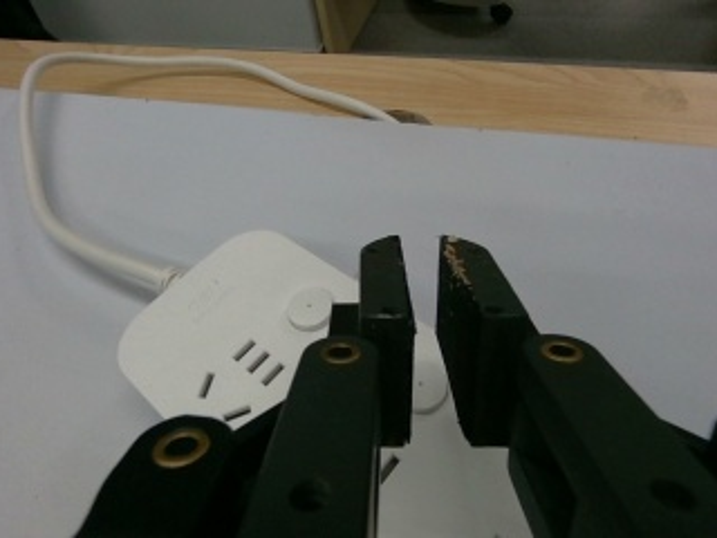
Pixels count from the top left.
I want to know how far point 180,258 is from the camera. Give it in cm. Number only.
21.6
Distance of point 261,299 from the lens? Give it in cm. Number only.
15.6
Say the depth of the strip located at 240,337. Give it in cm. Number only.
14.7
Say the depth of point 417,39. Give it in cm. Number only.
151.5
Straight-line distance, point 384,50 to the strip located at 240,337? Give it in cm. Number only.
151.4
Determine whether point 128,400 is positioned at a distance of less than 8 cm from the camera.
No.
